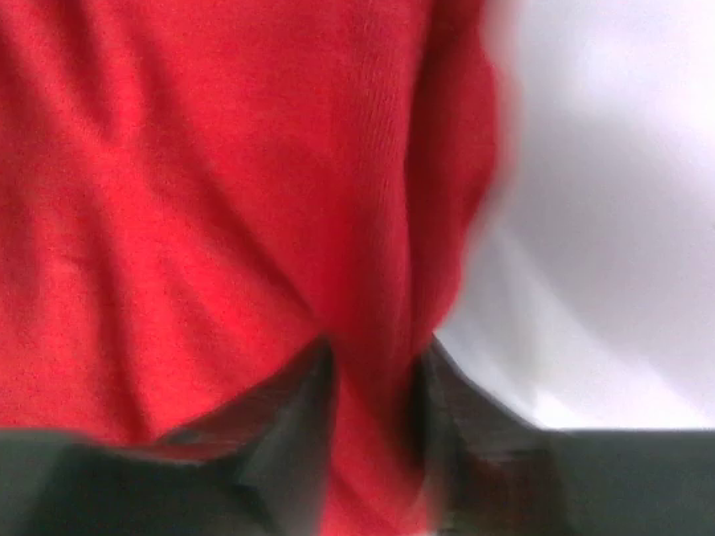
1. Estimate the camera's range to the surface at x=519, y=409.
The surface at x=519, y=409 sits about 20.2 centimetres away.
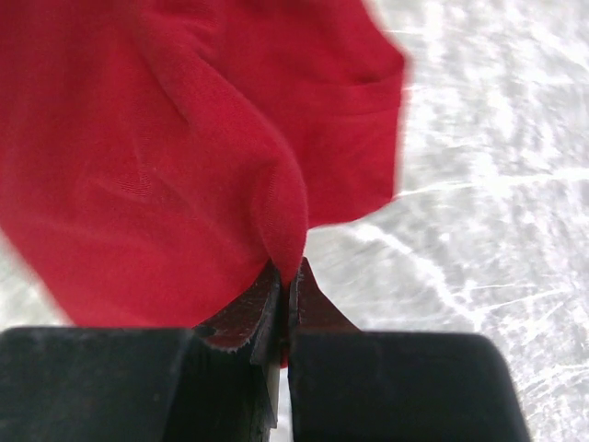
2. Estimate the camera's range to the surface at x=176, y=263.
The surface at x=176, y=263 sits about 20.9 centimetres away.
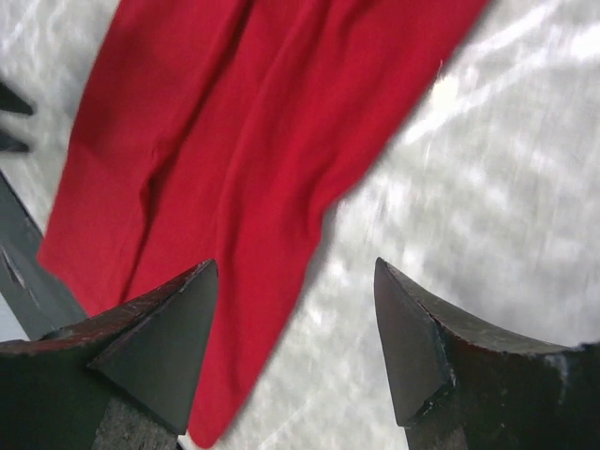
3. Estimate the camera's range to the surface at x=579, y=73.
The surface at x=579, y=73 sits about 17.9 centimetres away.
